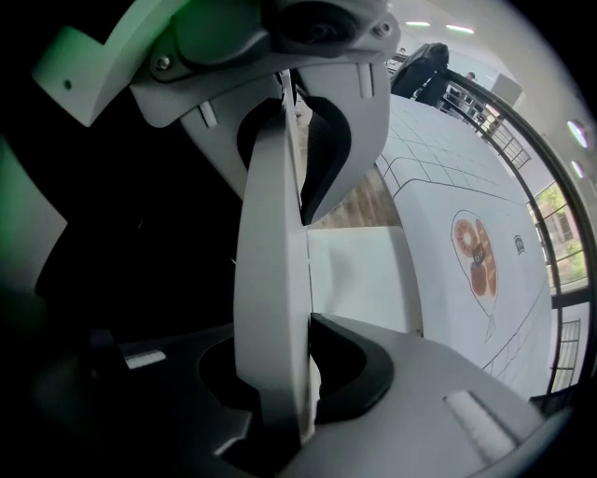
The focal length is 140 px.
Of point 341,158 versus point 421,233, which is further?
point 421,233

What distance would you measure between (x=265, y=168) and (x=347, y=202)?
1083 millimetres

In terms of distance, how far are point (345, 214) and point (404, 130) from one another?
78.6 cm

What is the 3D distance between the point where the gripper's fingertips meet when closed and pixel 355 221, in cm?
98.7

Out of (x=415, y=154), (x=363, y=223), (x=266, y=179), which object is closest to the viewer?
(x=266, y=179)

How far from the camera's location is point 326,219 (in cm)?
99.4

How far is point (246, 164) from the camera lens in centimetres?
6.8

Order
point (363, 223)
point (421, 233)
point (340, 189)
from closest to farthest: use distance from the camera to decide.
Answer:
point (340, 189) → point (421, 233) → point (363, 223)

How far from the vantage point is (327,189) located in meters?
0.084

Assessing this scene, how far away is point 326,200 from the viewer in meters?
0.092

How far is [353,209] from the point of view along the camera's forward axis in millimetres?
1009

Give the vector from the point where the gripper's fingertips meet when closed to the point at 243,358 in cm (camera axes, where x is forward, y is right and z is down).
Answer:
(-6.8, -1.1, -1.4)

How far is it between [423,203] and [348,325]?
0.640 ft

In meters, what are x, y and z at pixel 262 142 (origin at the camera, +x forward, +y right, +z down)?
(0.072, -0.021, -0.060)

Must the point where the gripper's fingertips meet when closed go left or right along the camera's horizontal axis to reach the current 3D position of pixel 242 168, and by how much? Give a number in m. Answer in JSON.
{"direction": "left", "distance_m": 0.023}

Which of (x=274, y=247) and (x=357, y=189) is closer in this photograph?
(x=274, y=247)

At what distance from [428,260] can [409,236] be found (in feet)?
0.158

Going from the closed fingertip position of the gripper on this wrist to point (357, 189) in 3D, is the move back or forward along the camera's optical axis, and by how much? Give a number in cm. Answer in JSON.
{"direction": "forward", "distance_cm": 96.9}

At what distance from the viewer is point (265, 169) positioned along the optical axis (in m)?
0.066

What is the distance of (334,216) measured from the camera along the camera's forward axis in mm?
999

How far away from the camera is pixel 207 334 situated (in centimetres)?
5.8

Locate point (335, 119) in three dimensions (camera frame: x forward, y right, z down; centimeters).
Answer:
(4.9, 1.7, -5.4)

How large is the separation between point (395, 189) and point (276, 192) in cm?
22.8

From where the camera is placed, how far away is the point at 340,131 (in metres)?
0.054

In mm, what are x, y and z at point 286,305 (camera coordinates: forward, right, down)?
(44, -4, 21)

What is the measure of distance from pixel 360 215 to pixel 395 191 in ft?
2.812
